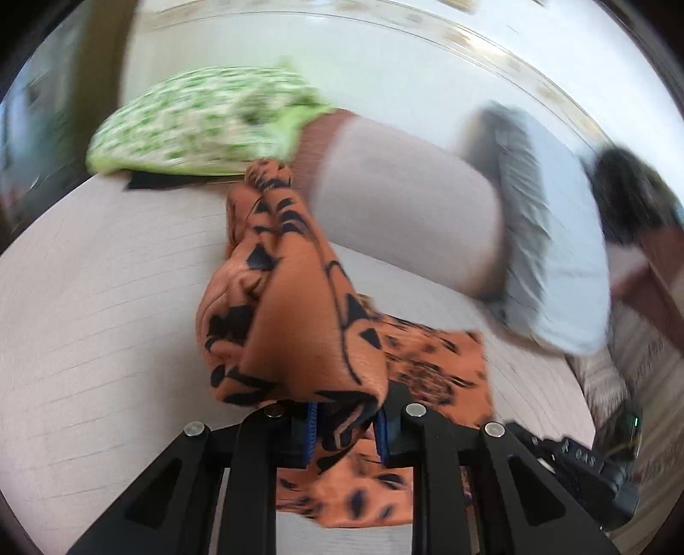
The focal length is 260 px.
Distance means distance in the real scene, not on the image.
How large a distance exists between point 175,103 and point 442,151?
1.873 feet

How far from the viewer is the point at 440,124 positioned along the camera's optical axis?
0.572m

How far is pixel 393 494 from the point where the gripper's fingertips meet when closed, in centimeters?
15.7

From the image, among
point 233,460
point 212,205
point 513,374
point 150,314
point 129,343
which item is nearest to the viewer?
point 233,460

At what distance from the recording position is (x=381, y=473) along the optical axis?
0.620 ft

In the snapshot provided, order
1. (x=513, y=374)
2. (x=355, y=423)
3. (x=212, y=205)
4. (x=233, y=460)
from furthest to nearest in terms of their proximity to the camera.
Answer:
(x=212, y=205), (x=513, y=374), (x=355, y=423), (x=233, y=460)

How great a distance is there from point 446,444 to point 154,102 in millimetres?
606

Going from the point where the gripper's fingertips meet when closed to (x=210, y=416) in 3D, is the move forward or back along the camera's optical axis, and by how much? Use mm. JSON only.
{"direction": "forward", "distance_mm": 63}

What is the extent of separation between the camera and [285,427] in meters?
0.071

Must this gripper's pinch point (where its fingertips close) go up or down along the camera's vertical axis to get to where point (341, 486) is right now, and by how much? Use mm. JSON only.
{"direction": "down", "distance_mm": 126}

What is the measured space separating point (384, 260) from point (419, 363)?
0.255 meters

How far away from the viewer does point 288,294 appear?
0.231ft

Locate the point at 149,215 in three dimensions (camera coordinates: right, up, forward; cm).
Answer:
(-32.9, 13.4, 35.5)

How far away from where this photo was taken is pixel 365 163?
1.461 ft

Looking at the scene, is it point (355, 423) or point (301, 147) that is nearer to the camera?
point (355, 423)

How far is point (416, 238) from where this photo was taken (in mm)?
477

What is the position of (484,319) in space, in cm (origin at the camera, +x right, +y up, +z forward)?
(27.9, -5.2, 44.4)

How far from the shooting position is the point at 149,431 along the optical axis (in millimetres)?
161

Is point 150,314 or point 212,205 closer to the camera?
point 150,314

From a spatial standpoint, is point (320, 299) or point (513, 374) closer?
point (320, 299)

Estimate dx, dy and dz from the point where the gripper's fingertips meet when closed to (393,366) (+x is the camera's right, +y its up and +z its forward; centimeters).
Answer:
(6.2, -5.0, 15.5)

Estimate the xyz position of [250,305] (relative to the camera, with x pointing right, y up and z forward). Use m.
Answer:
(-0.028, -0.004, 0.079)

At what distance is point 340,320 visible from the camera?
7.2 cm

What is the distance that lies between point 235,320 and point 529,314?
1.559 feet

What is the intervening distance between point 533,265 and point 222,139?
556 millimetres

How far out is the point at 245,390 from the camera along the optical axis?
7.7cm

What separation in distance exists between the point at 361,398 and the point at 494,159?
0.801 meters
